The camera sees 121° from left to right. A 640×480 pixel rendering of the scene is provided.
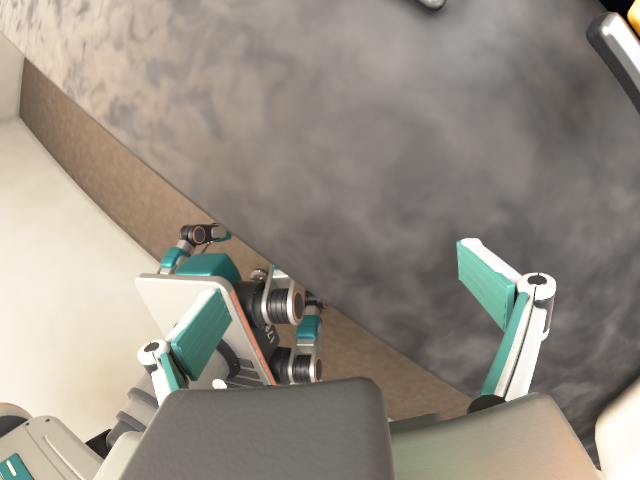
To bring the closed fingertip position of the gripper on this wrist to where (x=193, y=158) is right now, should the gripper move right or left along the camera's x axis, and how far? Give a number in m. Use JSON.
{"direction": "left", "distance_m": 0.106}

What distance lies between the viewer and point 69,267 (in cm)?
109.7

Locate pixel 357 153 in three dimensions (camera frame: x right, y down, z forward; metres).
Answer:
(0.023, -0.052, 0.176)

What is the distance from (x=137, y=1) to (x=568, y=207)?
34.7cm

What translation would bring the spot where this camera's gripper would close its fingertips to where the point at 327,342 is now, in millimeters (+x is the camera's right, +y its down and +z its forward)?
(24, 451, 1182)

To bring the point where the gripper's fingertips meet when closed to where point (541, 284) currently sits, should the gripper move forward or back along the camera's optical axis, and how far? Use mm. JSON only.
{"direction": "back", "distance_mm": 76}

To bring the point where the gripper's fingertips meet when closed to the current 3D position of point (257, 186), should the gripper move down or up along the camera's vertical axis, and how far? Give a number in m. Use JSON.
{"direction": "up", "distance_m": 0.063}

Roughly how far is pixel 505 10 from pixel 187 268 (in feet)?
2.372

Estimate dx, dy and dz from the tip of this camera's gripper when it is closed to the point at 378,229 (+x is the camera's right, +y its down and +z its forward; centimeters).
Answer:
(2.8, -3.3, 2.5)

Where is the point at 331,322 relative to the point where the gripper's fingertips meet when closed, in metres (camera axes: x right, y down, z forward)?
(0.039, 0.333, 1.110)

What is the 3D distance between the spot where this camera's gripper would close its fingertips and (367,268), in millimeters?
48

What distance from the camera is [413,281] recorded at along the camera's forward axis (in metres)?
0.207

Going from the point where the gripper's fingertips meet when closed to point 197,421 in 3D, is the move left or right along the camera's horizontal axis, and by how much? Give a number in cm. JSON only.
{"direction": "left", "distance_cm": 2.6}

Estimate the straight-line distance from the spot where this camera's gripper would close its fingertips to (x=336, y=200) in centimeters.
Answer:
5.7

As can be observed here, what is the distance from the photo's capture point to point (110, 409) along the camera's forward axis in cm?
84.4

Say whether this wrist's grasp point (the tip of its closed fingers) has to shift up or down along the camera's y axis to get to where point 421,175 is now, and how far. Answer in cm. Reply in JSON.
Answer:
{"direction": "up", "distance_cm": 6.5}

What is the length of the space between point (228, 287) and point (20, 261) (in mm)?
1294

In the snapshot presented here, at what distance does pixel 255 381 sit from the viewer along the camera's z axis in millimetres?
678

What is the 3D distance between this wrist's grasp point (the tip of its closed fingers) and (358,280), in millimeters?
52

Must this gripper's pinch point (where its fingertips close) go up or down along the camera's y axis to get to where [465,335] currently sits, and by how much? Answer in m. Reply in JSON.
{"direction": "down", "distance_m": 0.051}
